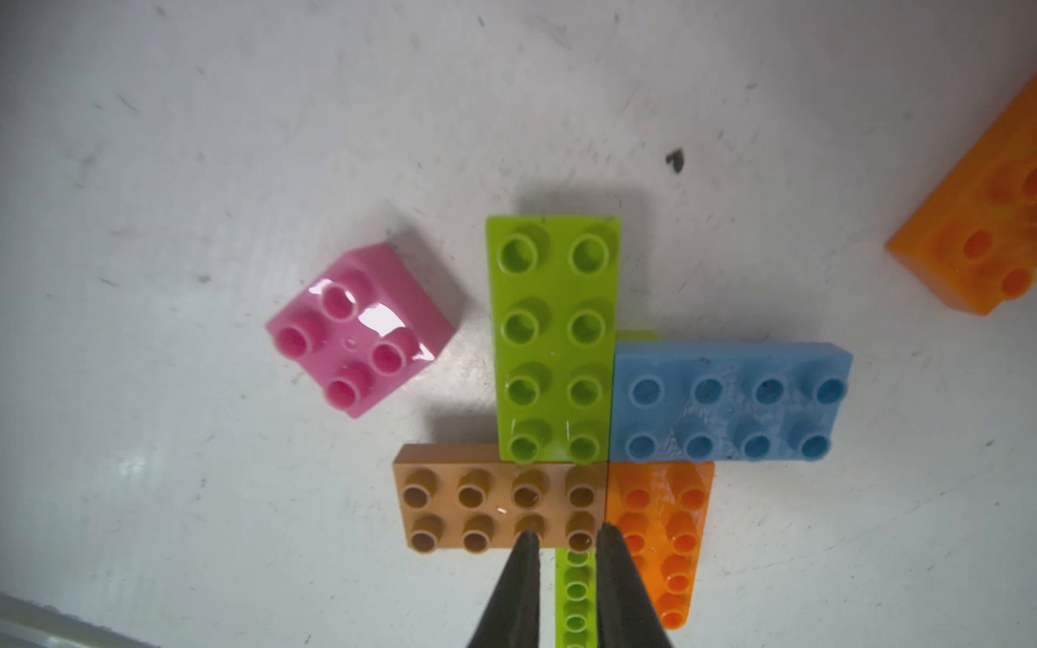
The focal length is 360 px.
Q: What is the length of the lime green brick near <552, 257> at its widest or tallest, whichever is longer, in cm? Digits only.
A: 6.1
Q: To grasp the pink square lego brick near <362, 327>, what opening width is needed, in cm? Digits only.
A: 3.5
Q: Do you know how wide the lime green brick near <552, 257> is, in cm? Digits only.
A: 3.0
Q: Now find how far the lime green brick near <552, 257> is from the orange brick near <941, 239>. [cm] Digits only.
A: 10.4
Q: Find the depth of the orange brick near <941, 239>. [cm] Digits only.
A: 9.5
